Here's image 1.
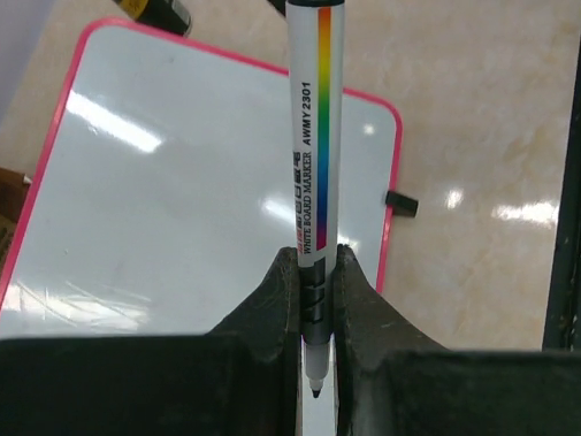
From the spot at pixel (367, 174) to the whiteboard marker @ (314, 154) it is 30.8 centimetres.
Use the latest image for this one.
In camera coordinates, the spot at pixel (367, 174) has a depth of 39.4 centimetres.
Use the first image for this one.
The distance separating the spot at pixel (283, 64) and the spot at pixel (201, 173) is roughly 21.4 centimetres.
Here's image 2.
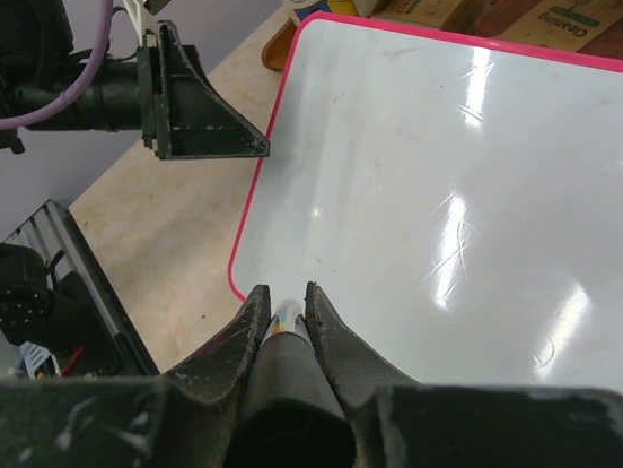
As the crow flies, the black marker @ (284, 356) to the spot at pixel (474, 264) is 22.7 centimetres.
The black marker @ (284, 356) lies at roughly 8.6 centimetres from the camera.
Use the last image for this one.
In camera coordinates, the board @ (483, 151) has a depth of 28.1 centimetres.
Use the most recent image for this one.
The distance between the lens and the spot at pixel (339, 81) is 36.3 centimetres.
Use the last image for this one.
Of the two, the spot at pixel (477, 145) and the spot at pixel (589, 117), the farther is the spot at pixel (477, 145).
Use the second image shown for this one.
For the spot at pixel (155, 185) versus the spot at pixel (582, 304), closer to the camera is the spot at pixel (582, 304).
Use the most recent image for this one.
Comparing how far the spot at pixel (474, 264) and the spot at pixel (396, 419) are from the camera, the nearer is the spot at pixel (396, 419).
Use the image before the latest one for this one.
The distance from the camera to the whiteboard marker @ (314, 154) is 9.4 centimetres.
